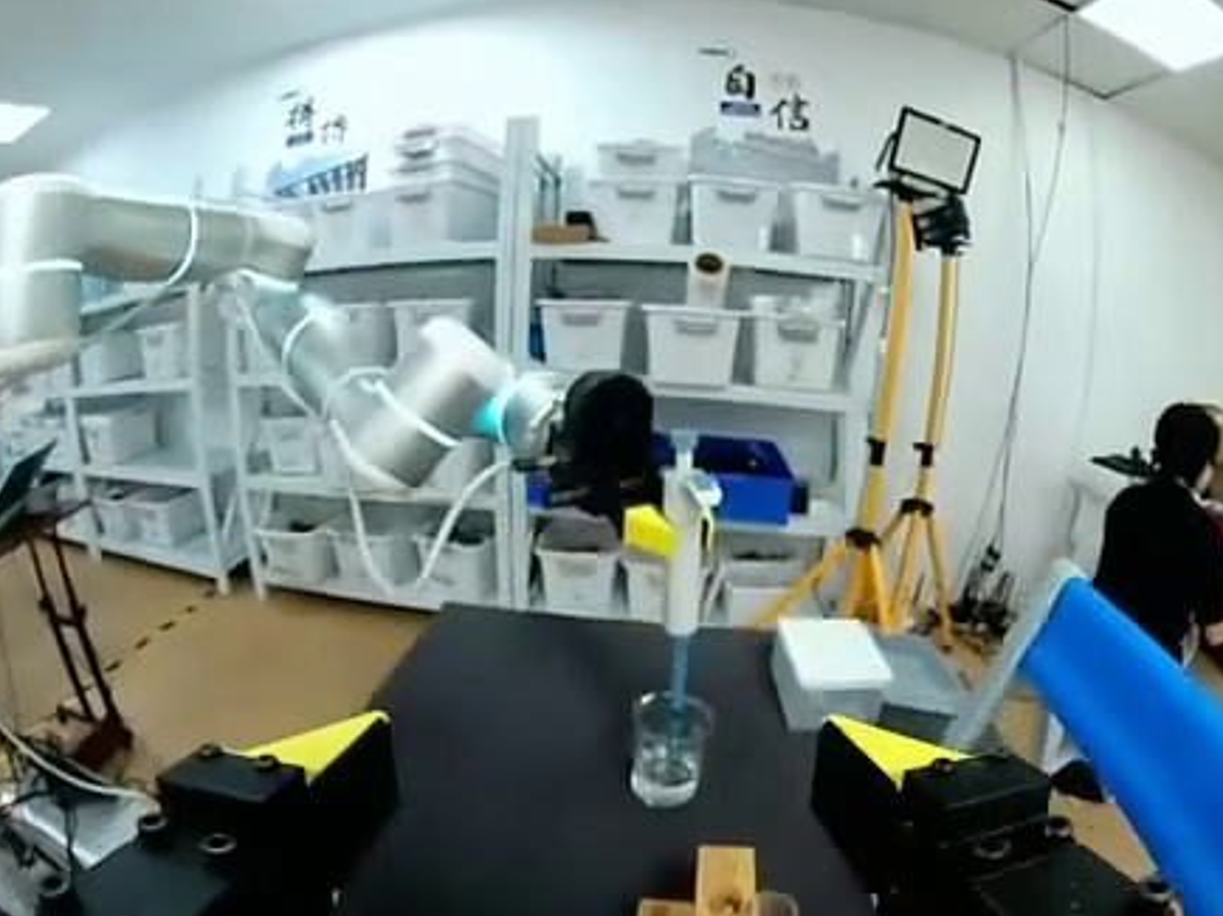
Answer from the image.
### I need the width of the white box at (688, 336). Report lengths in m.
approx. 0.256 meters

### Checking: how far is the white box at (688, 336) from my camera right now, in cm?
approx. 165.9 centimeters

